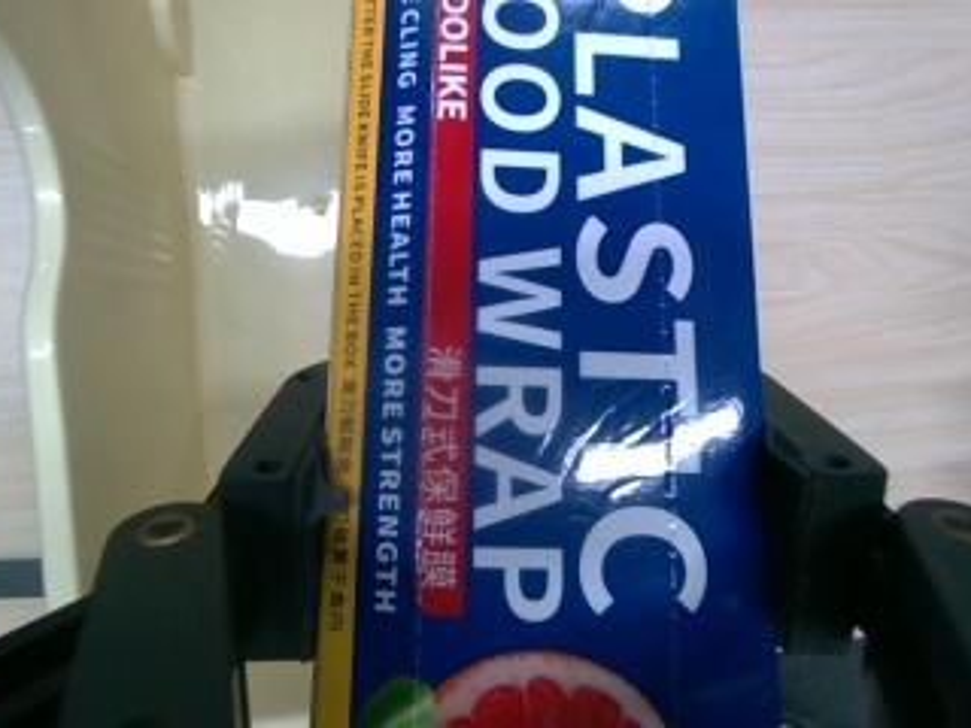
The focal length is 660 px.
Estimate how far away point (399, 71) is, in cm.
9.3
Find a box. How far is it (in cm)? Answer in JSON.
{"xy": [544, 599], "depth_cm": 7.9}
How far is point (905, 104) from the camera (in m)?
0.407
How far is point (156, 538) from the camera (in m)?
0.069
